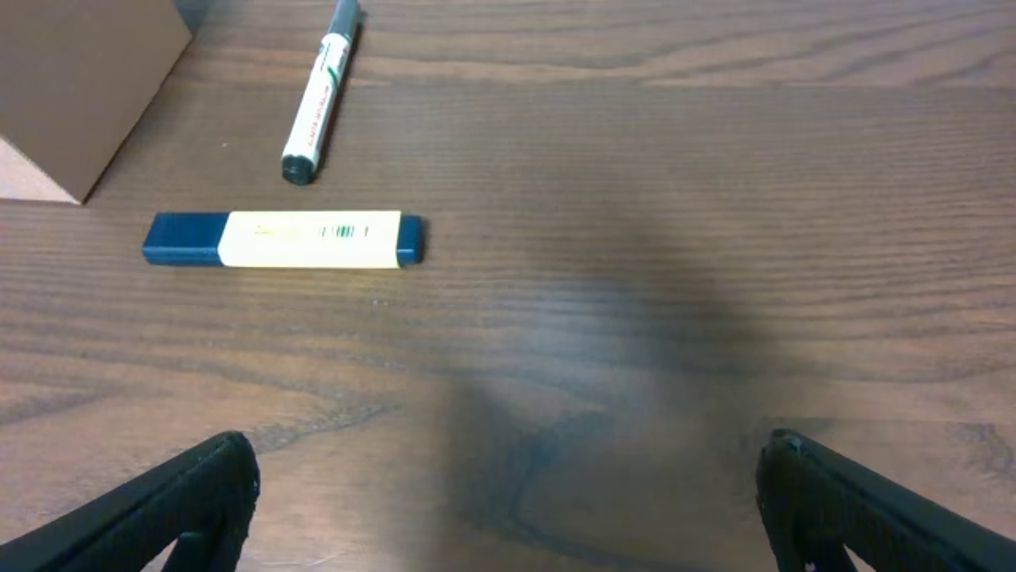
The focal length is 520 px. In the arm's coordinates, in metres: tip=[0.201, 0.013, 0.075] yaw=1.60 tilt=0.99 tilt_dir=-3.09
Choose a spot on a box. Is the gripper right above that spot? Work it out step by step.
Box: pixel (89, 53)
Spot straight below the gripper: (514, 531)
Gap right in the picture ~ -0.203 m
Gap up in the picture ~ 0.203 m
Picture right, in the arm's axes = (cos(yaw), sin(yaw)) = (cos(1.60), sin(1.60)) = (-0.029, 1.000)
Picture up, in the arm's axes = (-sin(yaw), cos(yaw)) = (-1.000, -0.029)
Move = gap right * picture right + gap up * picture up = -0.203 * (-0.029, 1.000) + 0.203 * (-1.000, -0.029) = (-0.197, -0.209) m
New position = tip + move = (0.201, 0.013) + (-0.197, -0.209) = (0.004, -0.196) m
Length of the move = sqrt((-0.197)**2 + (-0.209)**2) = 0.287 m
Lined up (within 0.02 m)? 0.287 >= 0.02, so no
